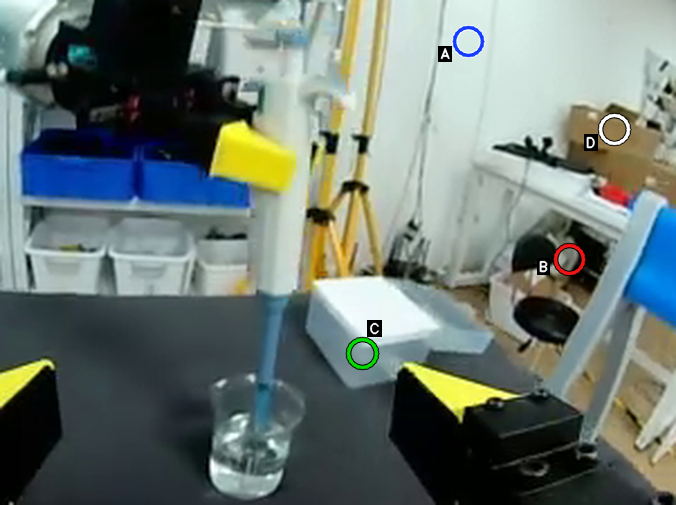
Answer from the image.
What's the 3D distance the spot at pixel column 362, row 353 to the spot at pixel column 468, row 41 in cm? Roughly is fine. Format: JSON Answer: {"result_cm": 253}
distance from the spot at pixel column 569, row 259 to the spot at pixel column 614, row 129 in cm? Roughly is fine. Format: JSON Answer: {"result_cm": 96}
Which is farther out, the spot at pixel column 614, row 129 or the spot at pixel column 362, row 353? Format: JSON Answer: {"result": "spot at pixel column 614, row 129"}
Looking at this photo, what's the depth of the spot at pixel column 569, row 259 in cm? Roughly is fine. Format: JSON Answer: {"result_cm": 292}
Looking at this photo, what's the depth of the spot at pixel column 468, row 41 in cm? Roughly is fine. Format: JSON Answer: {"result_cm": 251}
